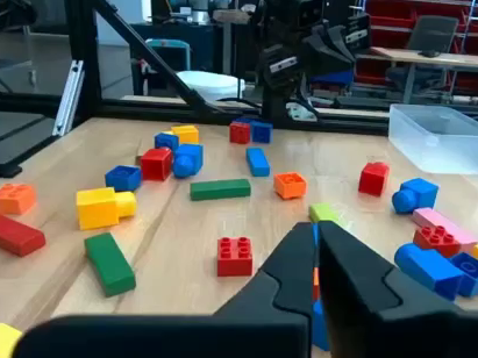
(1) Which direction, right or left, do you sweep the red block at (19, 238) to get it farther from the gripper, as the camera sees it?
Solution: left
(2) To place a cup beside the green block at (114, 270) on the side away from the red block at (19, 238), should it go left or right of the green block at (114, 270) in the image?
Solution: right
